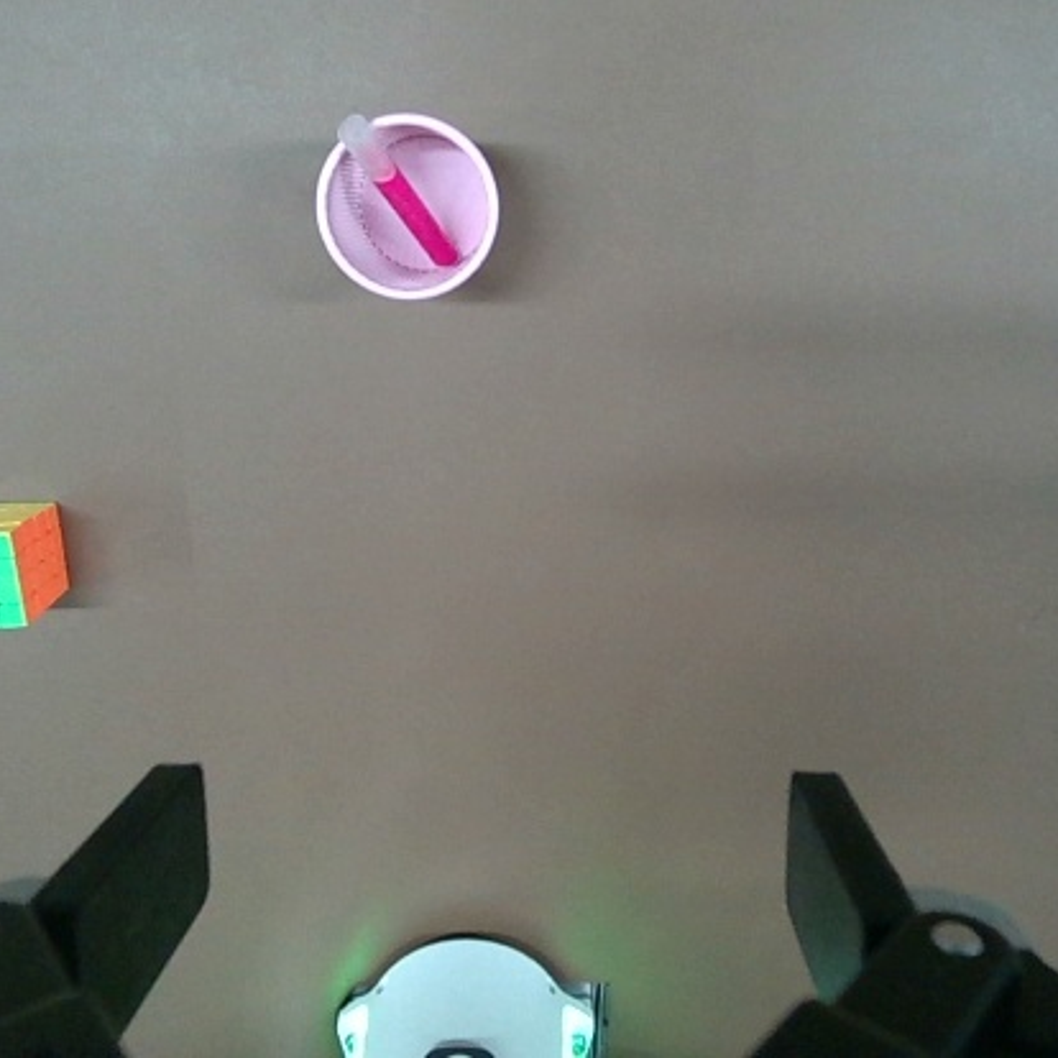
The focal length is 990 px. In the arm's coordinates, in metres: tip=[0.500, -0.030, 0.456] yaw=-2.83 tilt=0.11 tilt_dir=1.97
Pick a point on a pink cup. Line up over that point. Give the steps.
Pink cup: pixel (389, 272)
Spot straight below the gripper: (535, 410)
Offset right in the picture: about -0.077 m
Offset up in the picture: about 0.088 m
Picture right, in the arm's axes = (cos(yaw), sin(yaw)) = (cos(-2.83), sin(-2.83)) = (-0.952, -0.307)
Picture up, in the arm's axes = (-sin(yaw), cos(yaw)) = (0.307, -0.952)
Move = offset right * picture right + offset up * picture up = -0.077 * (-0.952, -0.307) + 0.088 * (0.307, -0.952) = (0.100, -0.060) m
Goal = tip + move = (0.500, -0.030) + (0.100, -0.060) = (0.600, -0.090) m
Length of the move = sqrt(0.100^2 + (-0.060)^2) = 0.117 m
Lined up before the move (within 0.02 m)? 0.117 >= 0.02, so no
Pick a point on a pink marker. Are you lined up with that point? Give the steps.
Pink marker: pixel (356, 131)
Spot straight below the gripper: (535, 410)
Offset right in the picture: about -0.078 m
Offset up in the picture: about 0.154 m
Picture right, in the arm's axes = (cos(yaw), sin(yaw)) = (cos(-2.83), sin(-2.83)) = (-0.952, -0.307)
Picture up, in the arm's axes = (-sin(yaw), cos(yaw)) = (0.307, -0.952)
Move = offset right * picture right + offset up * picture up = -0.078 * (-0.952, -0.307) + 0.154 * (0.307, -0.952) = (0.122, -0.123) m
Goal = tip + move = (0.500, -0.030) + (0.122, -0.123) = (0.622, -0.153) m
Length of the move = sqrt(0.122^2 + (-0.123)^2) = 0.173 m
Lined up (within 0.02 m)? 0.173 >= 0.02, so no
